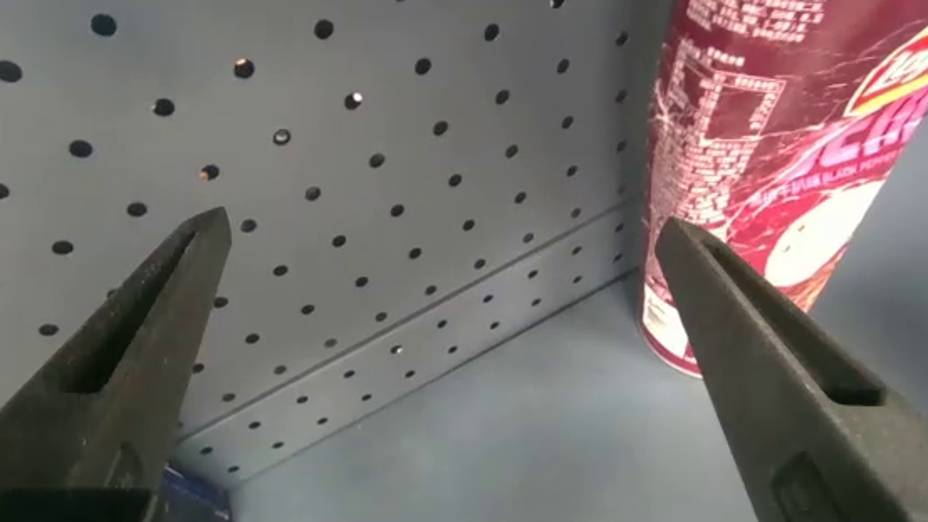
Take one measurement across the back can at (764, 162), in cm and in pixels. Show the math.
Real size ≈ 7.9 cm
Edge pixels: (648, 155), (891, 170)
Size in pixels = √((891 − 648)² + (170 − 155)²) = 243 px
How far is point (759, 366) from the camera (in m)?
0.091
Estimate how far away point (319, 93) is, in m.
0.165
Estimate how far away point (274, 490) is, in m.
0.274
